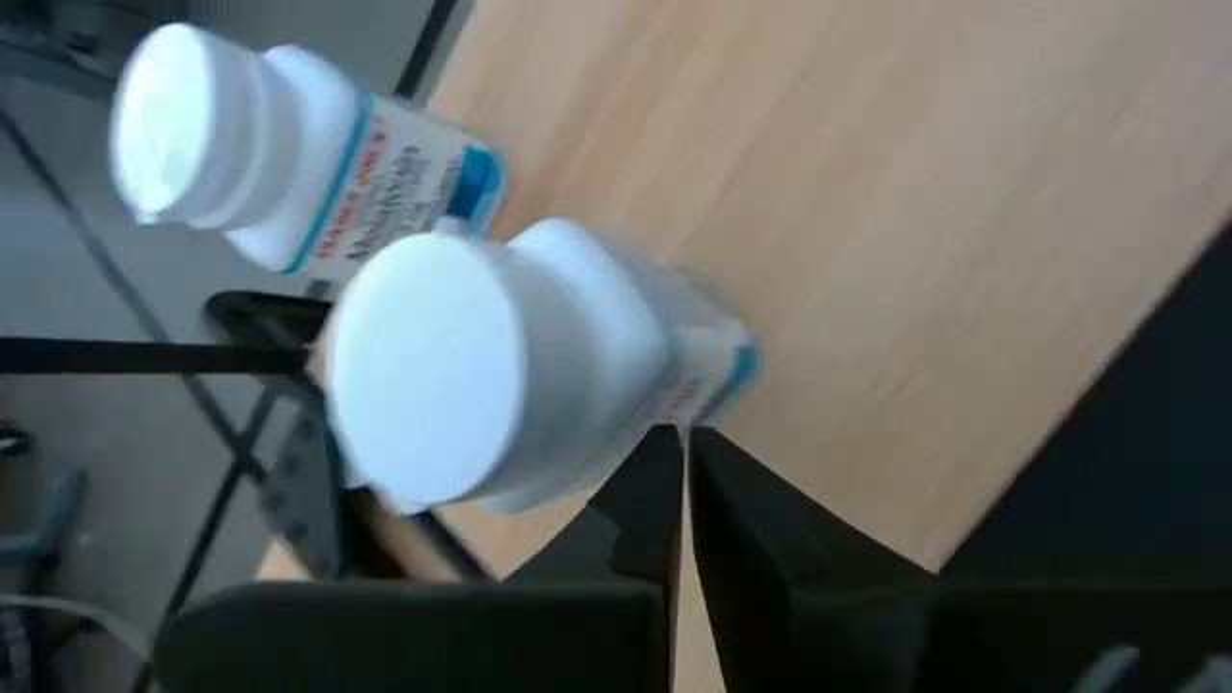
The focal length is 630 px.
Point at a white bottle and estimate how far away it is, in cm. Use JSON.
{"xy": [262, 154], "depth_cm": 12.8}
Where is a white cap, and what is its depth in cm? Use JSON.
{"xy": [459, 345], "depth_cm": 8.8}
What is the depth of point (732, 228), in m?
0.151
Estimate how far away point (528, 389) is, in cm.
8.5
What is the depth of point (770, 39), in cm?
14.9
